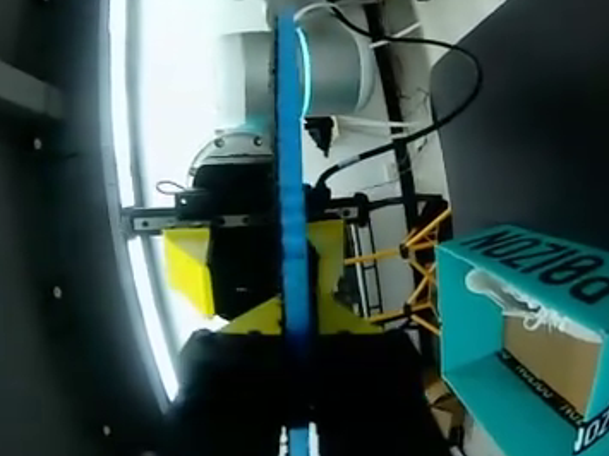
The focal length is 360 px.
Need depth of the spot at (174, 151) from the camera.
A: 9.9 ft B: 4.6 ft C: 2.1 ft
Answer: A
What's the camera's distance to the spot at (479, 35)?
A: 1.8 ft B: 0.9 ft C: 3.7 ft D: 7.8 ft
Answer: A
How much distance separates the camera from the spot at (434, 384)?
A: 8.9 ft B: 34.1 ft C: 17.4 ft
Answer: A
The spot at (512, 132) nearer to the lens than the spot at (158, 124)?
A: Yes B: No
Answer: A
